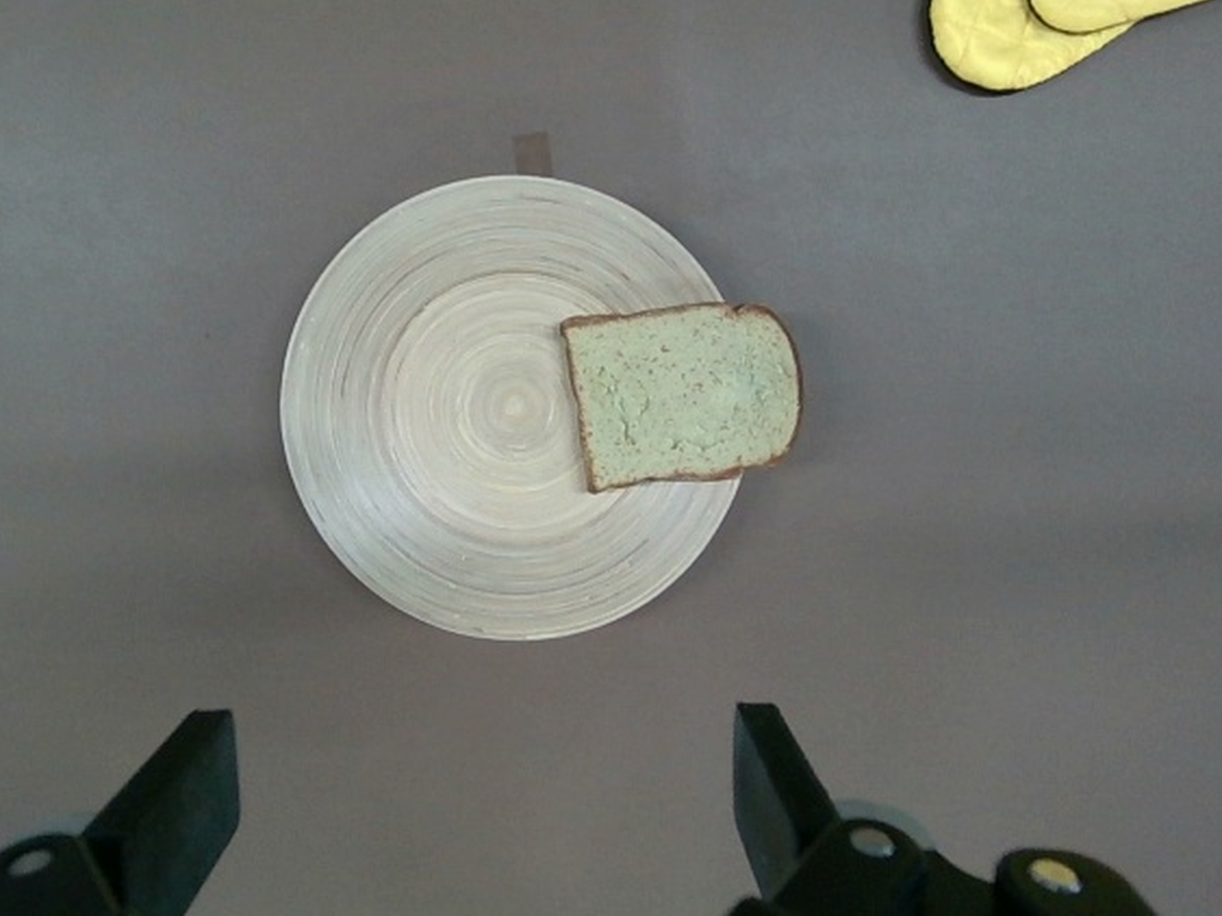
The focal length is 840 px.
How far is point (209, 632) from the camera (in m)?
0.602
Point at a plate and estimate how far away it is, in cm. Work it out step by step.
Pixel: (428, 400)
Edges: (483, 178), (526, 638)
Apparent span = √((526 − 483)² + (638 − 178)²) = 462 px
True span ≈ 30.2 cm
Distance from the camera = focal length × true span ÷ apparent span = 840 × 30.2 ÷ 462 = 54.9 cm
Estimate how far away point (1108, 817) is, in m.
0.607
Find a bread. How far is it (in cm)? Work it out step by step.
Pixel: (689, 389)
Edges: (578, 406), (800, 381)
Apparent span = √((800 − 578)² + (406 − 381)²) = 223 px
True span ≈ 13.9 cm
Distance from the camera = focal length × true span ÷ apparent span = 840 × 13.9 ÷ 223 = 52.4 cm
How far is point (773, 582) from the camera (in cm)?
59.1
